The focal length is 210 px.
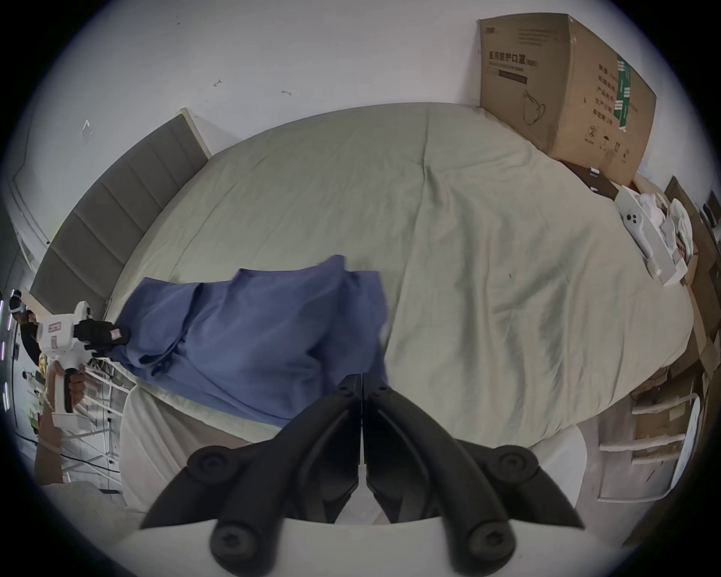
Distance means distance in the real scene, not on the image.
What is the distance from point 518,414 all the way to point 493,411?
28mm

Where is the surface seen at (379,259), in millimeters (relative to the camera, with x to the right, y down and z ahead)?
(24, -35, 255)

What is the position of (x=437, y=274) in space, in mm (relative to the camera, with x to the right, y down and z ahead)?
(87, -16, 231)

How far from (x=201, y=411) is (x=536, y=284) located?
0.442 metres

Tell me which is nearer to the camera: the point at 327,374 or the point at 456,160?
the point at 327,374

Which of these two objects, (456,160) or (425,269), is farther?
(456,160)

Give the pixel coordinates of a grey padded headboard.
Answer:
[117,218]

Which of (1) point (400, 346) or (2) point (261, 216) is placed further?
(2) point (261, 216)

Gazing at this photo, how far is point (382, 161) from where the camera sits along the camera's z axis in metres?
0.390

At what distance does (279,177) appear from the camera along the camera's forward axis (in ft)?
1.428

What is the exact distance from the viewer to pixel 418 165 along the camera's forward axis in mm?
364

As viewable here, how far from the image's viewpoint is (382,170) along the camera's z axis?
1.211ft

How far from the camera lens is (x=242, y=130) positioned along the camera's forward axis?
2.709 ft

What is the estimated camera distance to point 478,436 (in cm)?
14.1

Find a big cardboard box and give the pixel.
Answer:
(565, 93)

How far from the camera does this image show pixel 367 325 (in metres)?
0.204

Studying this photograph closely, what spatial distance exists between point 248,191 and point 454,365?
20.96 inches

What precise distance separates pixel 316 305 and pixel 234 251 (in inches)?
8.79

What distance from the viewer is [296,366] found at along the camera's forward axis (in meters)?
0.170
